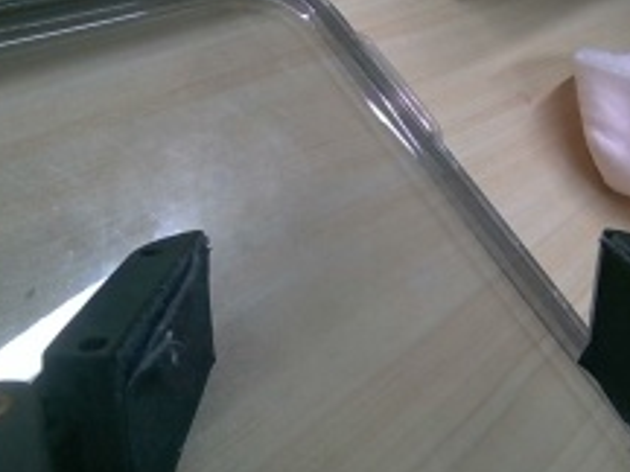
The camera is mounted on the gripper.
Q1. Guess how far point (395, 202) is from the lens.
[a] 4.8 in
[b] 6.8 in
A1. [b]

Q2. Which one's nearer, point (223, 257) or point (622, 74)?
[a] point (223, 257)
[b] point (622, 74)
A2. [a]

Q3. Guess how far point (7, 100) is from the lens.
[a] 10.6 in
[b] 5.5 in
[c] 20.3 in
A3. [b]

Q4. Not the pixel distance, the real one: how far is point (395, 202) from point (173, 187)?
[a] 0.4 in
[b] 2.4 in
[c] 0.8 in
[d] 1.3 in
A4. [b]

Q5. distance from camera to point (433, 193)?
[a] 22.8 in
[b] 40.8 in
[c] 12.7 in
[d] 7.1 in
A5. [d]

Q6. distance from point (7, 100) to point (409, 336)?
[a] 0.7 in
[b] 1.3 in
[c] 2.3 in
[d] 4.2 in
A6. [d]

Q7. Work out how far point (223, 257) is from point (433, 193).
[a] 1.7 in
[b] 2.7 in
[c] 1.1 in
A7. [b]

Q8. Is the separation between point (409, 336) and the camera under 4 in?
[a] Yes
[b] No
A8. [b]

